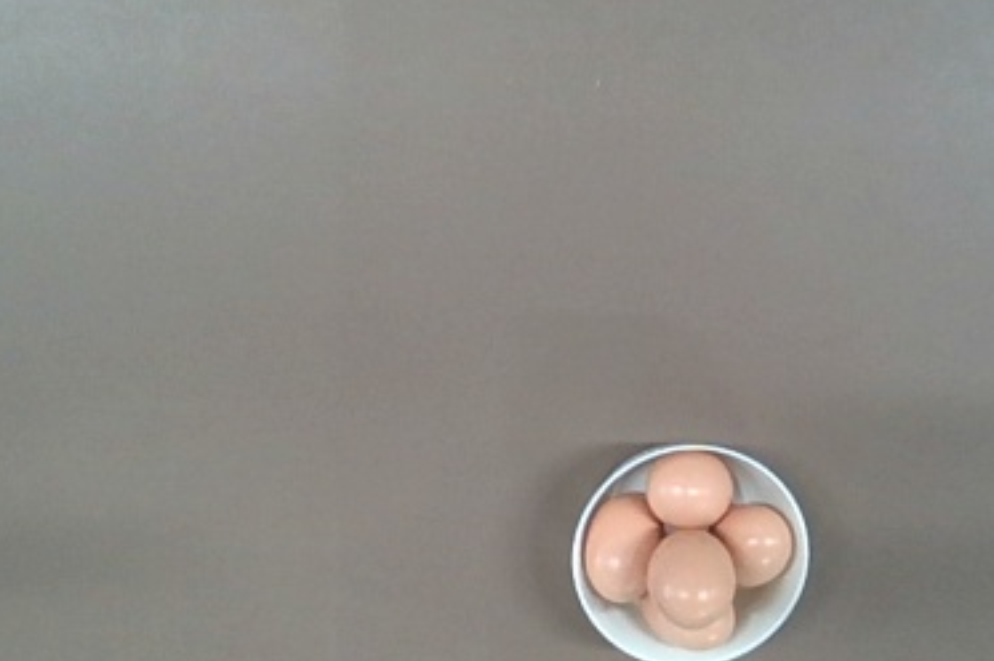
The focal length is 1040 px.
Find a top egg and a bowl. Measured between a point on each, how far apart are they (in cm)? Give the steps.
Top egg: at (691, 489), depth ≈ 50.1 cm
Bowl: at (760, 609), depth ≈ 53.9 cm
Offset across the image ≈ 7.9 cm
Depth offset = 53.9 - 50.1 = 3.8 cm
Total distance = √(offset across the image² + depth offset²) = √(7.9² + 3.8²) = 8.8 cm
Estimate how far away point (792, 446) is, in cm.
55.2
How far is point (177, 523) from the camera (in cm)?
55.8
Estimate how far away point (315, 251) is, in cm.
52.9
